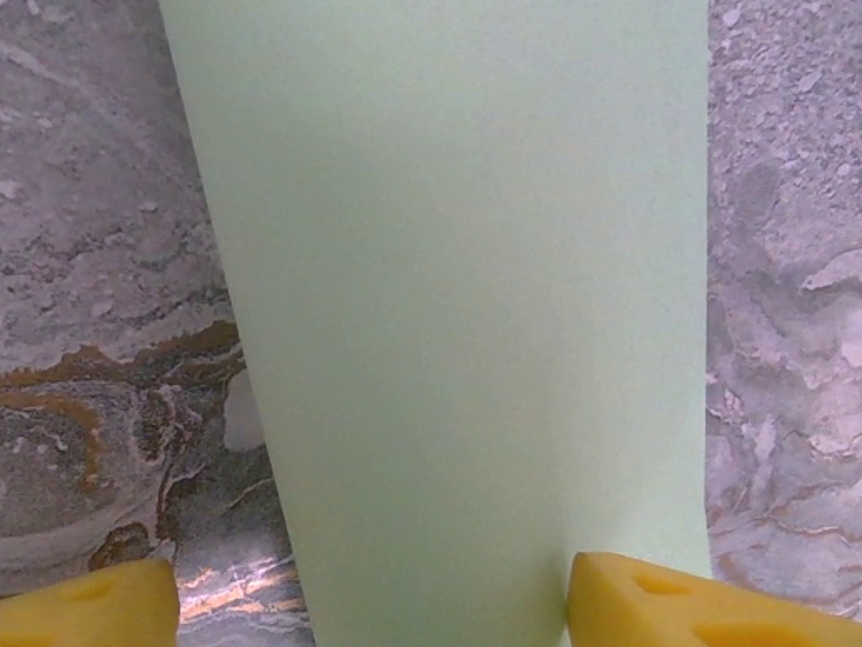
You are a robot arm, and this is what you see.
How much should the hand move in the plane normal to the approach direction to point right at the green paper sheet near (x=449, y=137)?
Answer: right 0.011 m and up 0.059 m
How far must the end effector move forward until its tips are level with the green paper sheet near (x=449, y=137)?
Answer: about 0.025 m
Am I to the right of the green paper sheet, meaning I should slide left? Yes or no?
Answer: no
